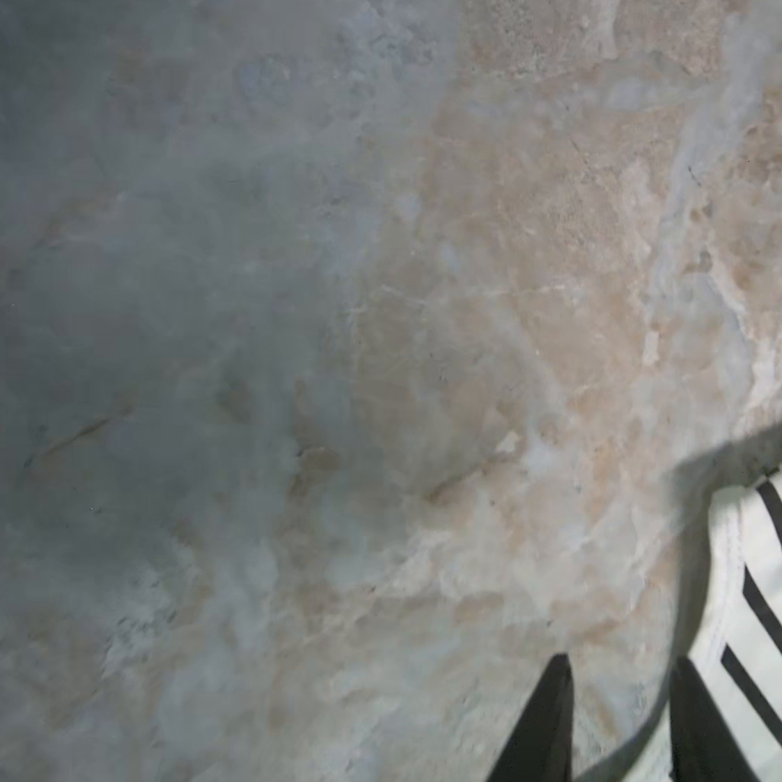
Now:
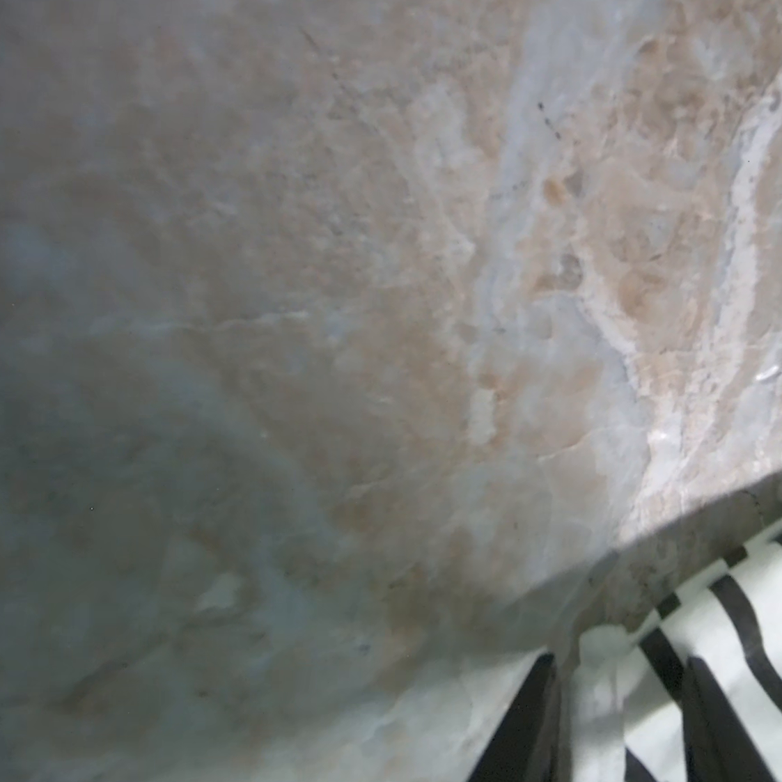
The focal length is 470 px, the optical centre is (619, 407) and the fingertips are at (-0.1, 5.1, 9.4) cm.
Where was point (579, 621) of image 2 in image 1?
[707, 489]
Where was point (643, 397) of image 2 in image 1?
[749, 340]
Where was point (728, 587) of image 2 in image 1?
out of view
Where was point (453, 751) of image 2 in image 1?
[625, 569]
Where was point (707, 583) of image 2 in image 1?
out of view
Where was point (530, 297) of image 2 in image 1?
[681, 277]
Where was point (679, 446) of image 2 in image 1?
[774, 374]
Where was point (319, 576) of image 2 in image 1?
[557, 439]
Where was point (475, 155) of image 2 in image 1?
[653, 198]
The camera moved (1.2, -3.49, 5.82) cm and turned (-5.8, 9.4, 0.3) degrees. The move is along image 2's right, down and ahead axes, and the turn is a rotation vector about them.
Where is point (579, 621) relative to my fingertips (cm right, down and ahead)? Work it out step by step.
Same point in image 1: (707, 489)
Lens distortion: small
With the camera's turn undone = (707, 489) rotated by (5.8, -9.4, -0.3) degrees = (629, 439)
Disparity in y = 439 - 621 = -182 px
Pixels from centre = 439 - 407 = 32 px
Depth = (focal length × move down - pixels from centre × move ahead) / disparity = (470 × (-3.49) - 32 × 5.82) / (-182) = (-1640.3 - 186.24) / (-182) = -1826.54 / (-182) = 10.0 cm
Right of the camera ≈ -0.9 cm
Down from the camera ≈ 4.3 cm
From the fingertips = (right, down, depth) - fingertips = (-0.9, 4.3, 10.0) - (-0.1, 5.1, 9.4) = (-0.8, -0.8, 0.6) cm
If I closed now, would that point be between the fingertips? maybe
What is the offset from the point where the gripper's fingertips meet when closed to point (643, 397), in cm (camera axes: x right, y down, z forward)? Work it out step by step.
Same point in image 1: (749, 340)
Lens distortion: small
With the camera's turn undone = (749, 340) rotated by (5.8, -9.4, -0.3) degrees = (670, 293)
Disparity in y = 293 - 397 = -104 px
Pixels from centre = 293 - 407 = -114 px
Depth = (focal length × move down - pixels from centre × move ahead) / disparity = (470 × (-3.49) - (-114) × 5.82) / (-104) = (-1640.3 - (-663.48)) / (-104) = -976.82 / (-104) = 9.4 cm
Right of the camera = (x - centre x) × depth / focal length = (643 - 619) × 9.4 / 470 = 0.5 cm
Down from the camera = (y - centre y) × depth / focal length = (397 - 407) × 9.4 / 470 = -0.2 cm
From the fingertips = (right, down, depth) - fingertips = (0.5, -0.2, 9.4) - (-0.1, 5.1, 9.4) = (0.6, -5.3, 0.0) cm
If I closed now, would that point be between the fingertips? no
